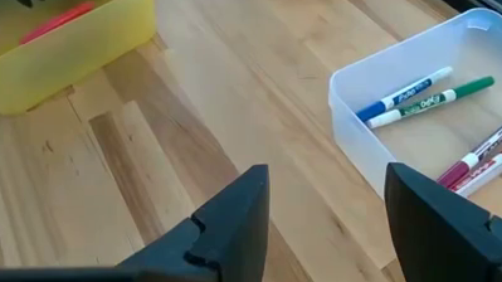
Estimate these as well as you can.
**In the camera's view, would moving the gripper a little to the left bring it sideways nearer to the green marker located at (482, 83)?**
no

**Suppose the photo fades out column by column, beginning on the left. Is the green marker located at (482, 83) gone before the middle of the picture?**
no

